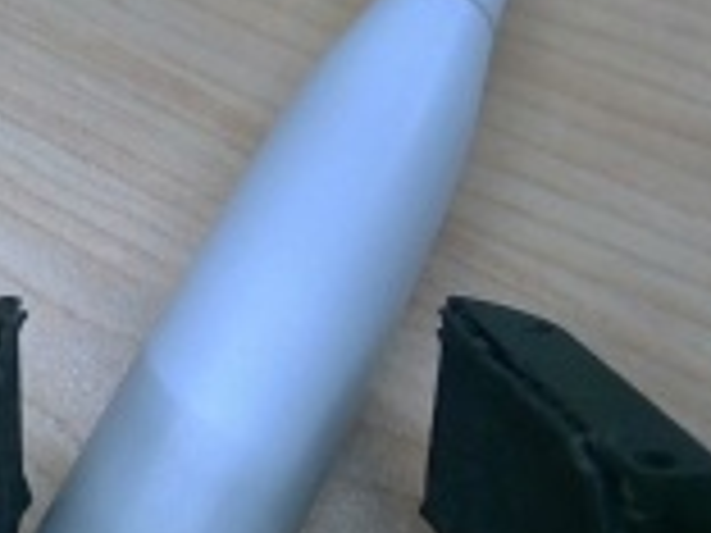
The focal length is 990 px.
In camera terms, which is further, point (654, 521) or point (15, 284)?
point (15, 284)

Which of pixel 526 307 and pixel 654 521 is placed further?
pixel 526 307

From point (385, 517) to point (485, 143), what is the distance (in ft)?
0.178

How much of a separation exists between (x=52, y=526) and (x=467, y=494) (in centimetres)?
3.8

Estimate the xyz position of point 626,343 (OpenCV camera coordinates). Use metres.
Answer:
(0.033, 0.010, 0.134)

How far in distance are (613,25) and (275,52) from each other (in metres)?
0.049

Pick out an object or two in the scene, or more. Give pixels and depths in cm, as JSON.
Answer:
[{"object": "toothbrush", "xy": [275, 312], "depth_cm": 11.3}]

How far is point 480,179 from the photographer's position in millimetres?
141

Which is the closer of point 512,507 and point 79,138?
point 512,507

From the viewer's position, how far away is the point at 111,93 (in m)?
0.140

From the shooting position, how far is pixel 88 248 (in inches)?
5.09

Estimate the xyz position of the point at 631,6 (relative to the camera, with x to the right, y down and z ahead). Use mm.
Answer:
(38, -37, 157)

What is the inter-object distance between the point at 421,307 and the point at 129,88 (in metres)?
0.052

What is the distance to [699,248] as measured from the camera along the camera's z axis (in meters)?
0.141

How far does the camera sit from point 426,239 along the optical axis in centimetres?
12.7

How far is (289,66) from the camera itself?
5.72 inches

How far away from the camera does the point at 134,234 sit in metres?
0.131

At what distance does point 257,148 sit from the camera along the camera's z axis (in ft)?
0.456
